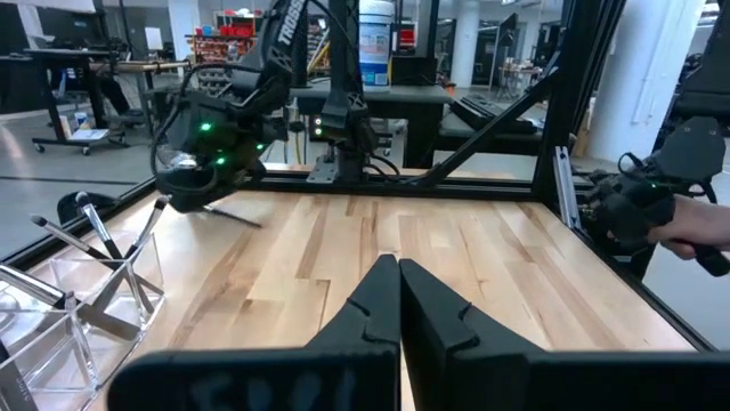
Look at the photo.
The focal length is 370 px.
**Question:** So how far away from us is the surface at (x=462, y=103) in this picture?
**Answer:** 1.16 m

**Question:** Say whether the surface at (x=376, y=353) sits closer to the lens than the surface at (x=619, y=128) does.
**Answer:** yep

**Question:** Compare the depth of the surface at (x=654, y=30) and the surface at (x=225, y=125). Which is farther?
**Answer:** the surface at (x=654, y=30)

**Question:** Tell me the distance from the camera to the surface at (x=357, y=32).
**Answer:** 0.60 m

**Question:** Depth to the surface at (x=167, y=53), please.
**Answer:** 4.24 m

